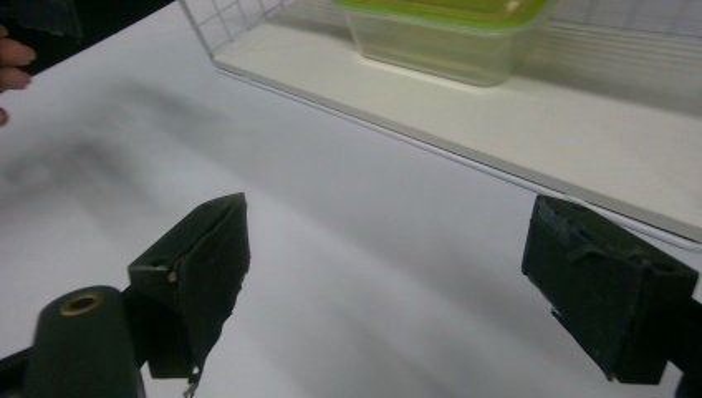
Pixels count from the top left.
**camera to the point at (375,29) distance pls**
0.272 m.

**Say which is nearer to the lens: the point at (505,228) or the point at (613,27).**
The point at (505,228).

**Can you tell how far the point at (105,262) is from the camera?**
0.233 m.

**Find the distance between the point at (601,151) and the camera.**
0.196 m.

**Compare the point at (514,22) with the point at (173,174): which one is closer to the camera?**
The point at (514,22).

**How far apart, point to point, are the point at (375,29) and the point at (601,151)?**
0.175 m.

